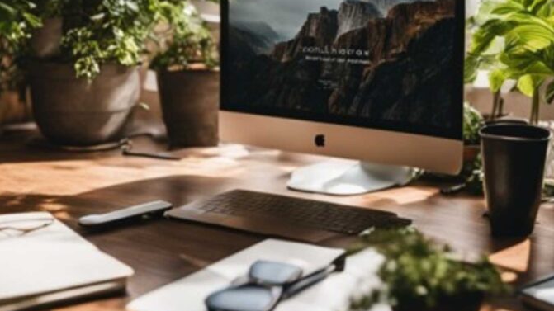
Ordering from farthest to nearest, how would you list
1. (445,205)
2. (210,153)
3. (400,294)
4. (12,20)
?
(210,153) > (445,205) > (12,20) > (400,294)

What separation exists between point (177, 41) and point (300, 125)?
1.88 feet

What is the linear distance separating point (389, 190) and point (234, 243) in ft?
1.50

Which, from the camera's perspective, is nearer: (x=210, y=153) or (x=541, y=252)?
(x=541, y=252)

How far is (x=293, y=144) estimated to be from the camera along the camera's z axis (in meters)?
2.09

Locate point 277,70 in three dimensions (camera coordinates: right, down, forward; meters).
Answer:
(0.00, -0.17, 2.09)

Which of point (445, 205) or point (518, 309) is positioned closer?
point (518, 309)

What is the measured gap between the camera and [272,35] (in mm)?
2091

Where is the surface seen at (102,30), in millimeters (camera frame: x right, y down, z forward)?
(-393, -283, 2340)

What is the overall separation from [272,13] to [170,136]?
554 millimetres

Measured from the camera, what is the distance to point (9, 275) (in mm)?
1425

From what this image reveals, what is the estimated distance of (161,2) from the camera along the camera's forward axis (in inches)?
95.5

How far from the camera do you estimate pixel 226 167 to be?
2.29 metres

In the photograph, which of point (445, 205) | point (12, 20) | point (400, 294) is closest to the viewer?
point (400, 294)

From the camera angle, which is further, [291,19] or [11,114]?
[11,114]

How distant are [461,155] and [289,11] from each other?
473mm

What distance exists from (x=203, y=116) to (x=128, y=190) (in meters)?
0.45

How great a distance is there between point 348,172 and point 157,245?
575 millimetres

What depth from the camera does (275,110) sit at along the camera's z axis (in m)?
2.11

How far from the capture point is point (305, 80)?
2045 mm

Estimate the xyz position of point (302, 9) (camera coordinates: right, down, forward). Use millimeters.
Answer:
(50, -286, 2042)

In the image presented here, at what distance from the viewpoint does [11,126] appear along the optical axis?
273 centimetres

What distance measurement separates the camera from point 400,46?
6.22ft
